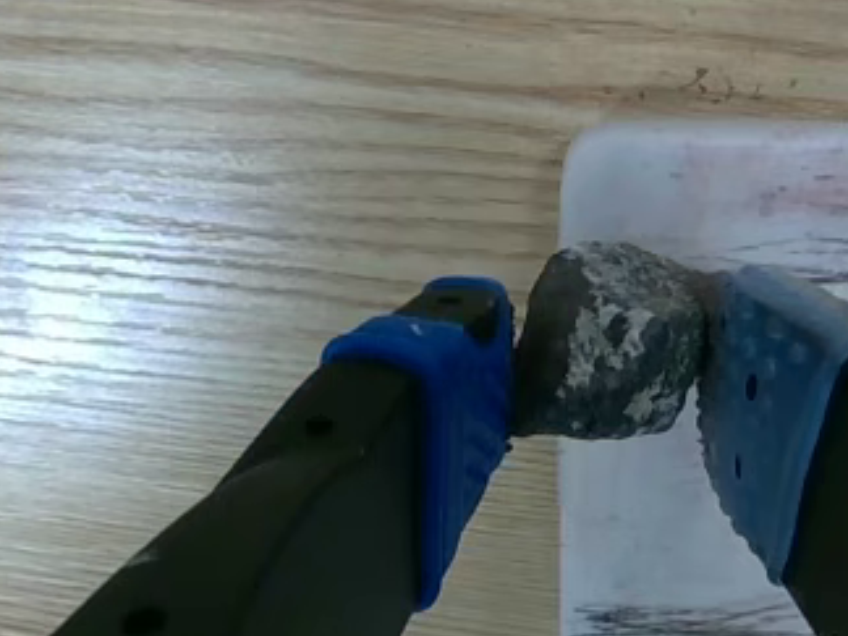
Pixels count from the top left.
- How wide does the hand have to open to take the bumpy grey rock at <608, 331>?
- 0.023 meters
- Tell me how far into the scene the wooden table at <64, 61> sits, measured from the camera.
- 0.138 meters
